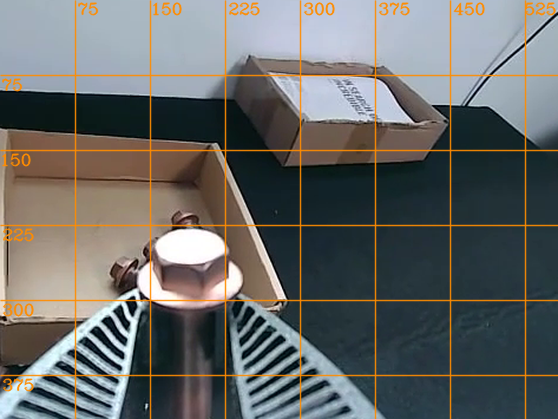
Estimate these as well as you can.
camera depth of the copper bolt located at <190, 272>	10.7 cm
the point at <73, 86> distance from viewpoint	45.3 cm
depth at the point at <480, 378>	39.8 cm
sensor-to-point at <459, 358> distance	40.4 cm
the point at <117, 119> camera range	45.4 cm
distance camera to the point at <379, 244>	46.9 cm
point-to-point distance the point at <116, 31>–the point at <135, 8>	2.4 cm
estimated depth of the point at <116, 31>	43.8 cm
